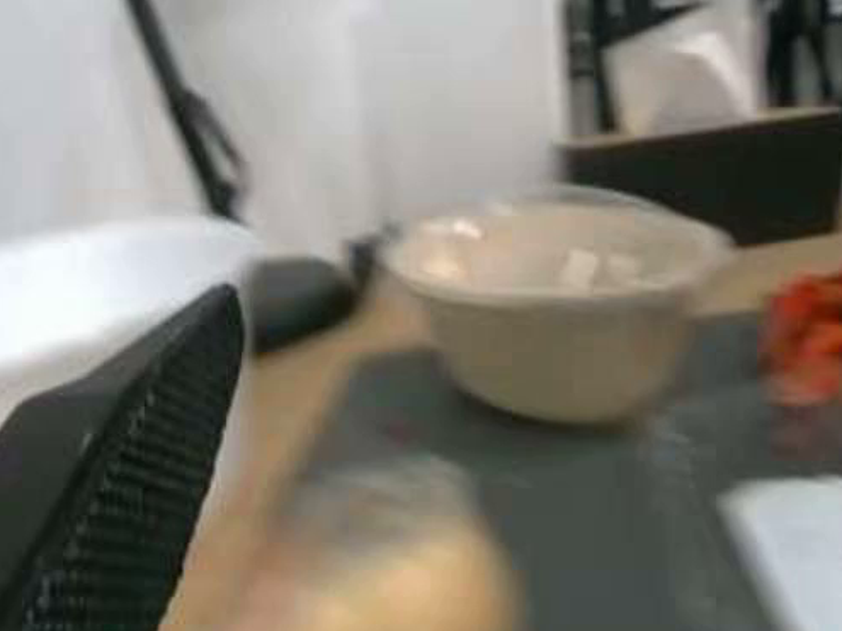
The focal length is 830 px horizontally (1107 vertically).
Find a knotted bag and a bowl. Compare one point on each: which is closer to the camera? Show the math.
Knotted bag: at (376, 626), depth ≈ 21.2 cm
Bowl: at (555, 308), depth ≈ 39.1 cm
Comparison: 21.2 < 39.1
Closer to the camera: knotted bag
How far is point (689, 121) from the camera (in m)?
0.70
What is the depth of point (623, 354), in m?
0.41
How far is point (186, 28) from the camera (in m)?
0.79
